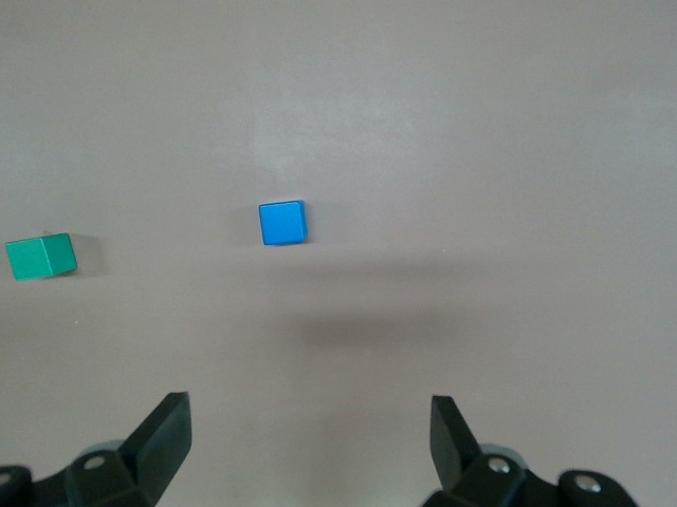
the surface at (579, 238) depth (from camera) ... 54 centimeters
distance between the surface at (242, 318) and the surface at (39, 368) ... 31 centimeters
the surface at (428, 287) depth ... 55 centimeters
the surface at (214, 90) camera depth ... 52 centimeters
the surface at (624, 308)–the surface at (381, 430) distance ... 37 centimeters
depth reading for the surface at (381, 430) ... 59 centimeters
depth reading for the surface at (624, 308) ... 55 centimeters
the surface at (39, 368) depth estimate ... 58 centimeters
